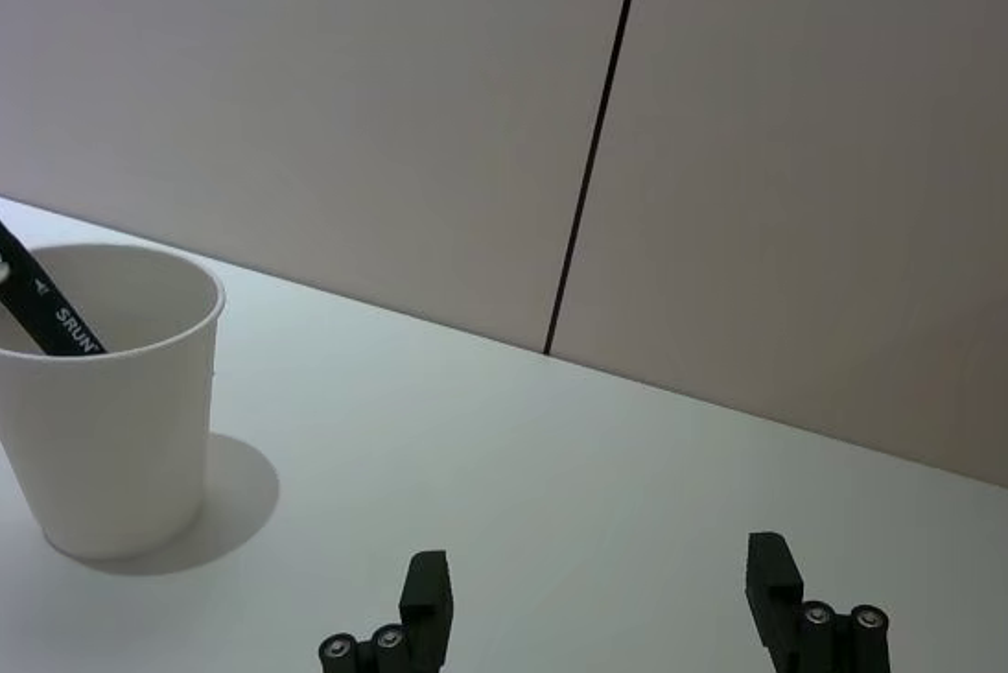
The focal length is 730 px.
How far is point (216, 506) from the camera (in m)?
0.346
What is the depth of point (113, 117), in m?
0.489
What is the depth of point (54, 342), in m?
0.282
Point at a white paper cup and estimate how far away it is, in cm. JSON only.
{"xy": [104, 434], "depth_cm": 26.0}
